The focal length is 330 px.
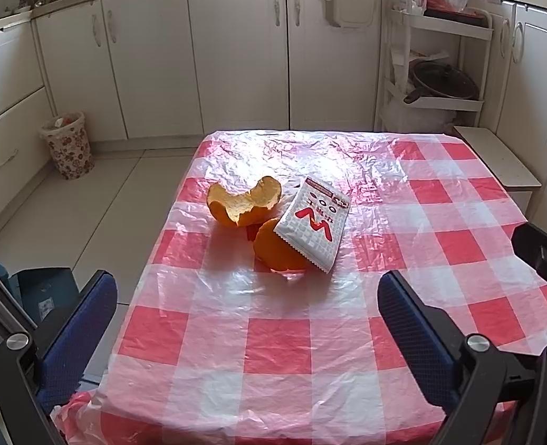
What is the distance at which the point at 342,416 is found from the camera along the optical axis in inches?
8.35

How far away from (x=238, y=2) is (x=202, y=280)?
1.08 metres

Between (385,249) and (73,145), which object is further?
(73,145)

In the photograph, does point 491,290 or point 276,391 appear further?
point 491,290

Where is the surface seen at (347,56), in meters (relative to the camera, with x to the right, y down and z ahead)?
(0.297, -0.626, 1.108)

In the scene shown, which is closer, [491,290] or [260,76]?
[491,290]

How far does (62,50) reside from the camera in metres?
1.04

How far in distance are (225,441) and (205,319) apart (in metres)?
0.12

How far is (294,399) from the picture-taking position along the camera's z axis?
0.738 feet

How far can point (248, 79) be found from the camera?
1.19m

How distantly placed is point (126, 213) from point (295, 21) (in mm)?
938

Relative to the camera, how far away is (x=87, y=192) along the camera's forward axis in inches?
46.06

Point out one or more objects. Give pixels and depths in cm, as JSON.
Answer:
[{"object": "white snack wrapper", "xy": [313, 227], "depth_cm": 33.5}, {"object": "red-and-white checked table", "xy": [300, 340], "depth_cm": 26.9}, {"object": "floral waste bin", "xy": [67, 145], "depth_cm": 115.5}]

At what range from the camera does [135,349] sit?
25.1 centimetres

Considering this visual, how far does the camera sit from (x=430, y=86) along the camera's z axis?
39.62 inches

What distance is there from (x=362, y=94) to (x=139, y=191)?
0.97 m

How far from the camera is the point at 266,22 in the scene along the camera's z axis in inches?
40.74

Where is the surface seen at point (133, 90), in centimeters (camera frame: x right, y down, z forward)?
(-59.1, -55.1, 119.7)
